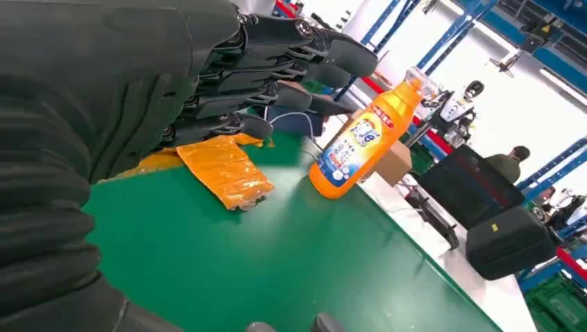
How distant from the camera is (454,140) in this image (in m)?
3.908

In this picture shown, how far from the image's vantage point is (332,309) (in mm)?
386

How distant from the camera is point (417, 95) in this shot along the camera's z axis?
0.525 m
